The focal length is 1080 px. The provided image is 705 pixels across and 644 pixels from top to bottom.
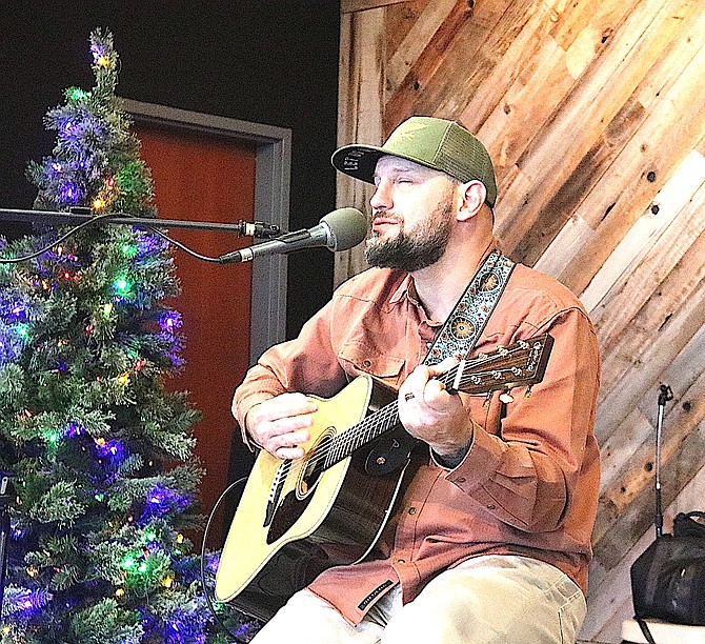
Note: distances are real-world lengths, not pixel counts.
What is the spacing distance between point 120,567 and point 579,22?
2.43 metres

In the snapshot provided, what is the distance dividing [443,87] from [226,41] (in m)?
0.87

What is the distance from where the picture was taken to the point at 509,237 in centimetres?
399

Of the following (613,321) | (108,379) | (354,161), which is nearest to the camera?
(354,161)

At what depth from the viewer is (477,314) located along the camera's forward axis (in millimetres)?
2152

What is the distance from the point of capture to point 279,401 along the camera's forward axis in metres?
2.31

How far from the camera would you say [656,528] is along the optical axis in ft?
11.3

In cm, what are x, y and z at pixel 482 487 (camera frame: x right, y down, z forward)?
(22, 28, 183)

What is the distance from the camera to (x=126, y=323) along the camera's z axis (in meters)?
3.04

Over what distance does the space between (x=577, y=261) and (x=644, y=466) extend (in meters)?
0.74

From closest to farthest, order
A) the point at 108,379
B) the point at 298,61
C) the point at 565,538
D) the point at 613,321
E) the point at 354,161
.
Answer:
the point at 565,538 → the point at 354,161 → the point at 108,379 → the point at 613,321 → the point at 298,61

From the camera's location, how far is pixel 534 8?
13.1 feet

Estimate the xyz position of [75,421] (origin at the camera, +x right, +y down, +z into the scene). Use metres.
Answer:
(-0.74, 0.27, 2.90)

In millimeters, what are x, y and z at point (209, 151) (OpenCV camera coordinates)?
(-564, -676, 4285)

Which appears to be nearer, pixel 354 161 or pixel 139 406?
pixel 354 161

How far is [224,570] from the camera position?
2.35 metres

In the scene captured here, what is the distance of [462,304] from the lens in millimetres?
2186

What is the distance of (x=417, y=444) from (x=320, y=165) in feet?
8.62

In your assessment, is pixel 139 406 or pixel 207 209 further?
pixel 207 209

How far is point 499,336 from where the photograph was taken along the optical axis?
6.84 ft

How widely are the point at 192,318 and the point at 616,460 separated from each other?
5.53 ft

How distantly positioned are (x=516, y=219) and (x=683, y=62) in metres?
0.79

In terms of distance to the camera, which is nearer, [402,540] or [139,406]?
[402,540]
